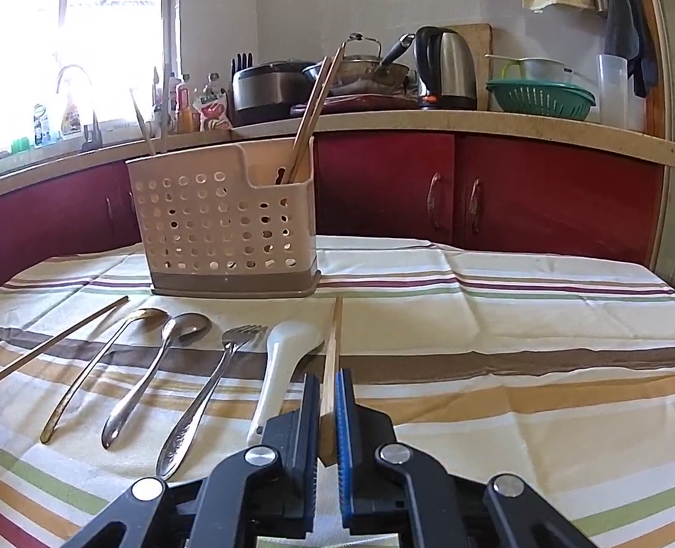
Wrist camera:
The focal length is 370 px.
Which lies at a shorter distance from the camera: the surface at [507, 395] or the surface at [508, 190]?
Checking the surface at [507, 395] against the surface at [508, 190], the one with less depth is the surface at [507, 395].
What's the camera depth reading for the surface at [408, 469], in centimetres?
From the viewpoint of this photo, the surface at [408, 469] is 6.6 centimetres away.
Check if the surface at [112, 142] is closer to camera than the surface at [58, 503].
nope
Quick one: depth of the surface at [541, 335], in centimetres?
From the viewpoint of this photo, the surface at [541, 335] is 25.5 centimetres away.
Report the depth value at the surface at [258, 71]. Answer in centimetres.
Looking through the camera, the surface at [258, 71] is about 104.7 centimetres away.
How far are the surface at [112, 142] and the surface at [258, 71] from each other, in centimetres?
The direct distance between the surface at [112, 142] and the surface at [258, 71] works out to 68.3 centimetres.
